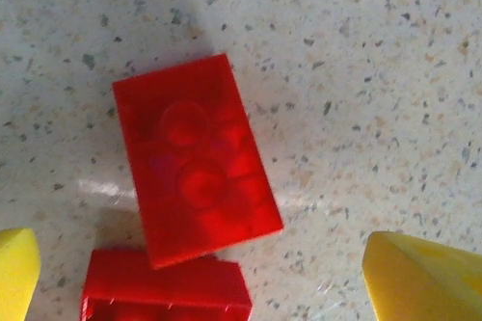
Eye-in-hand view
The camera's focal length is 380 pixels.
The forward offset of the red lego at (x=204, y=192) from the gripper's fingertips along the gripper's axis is 8 millimeters.
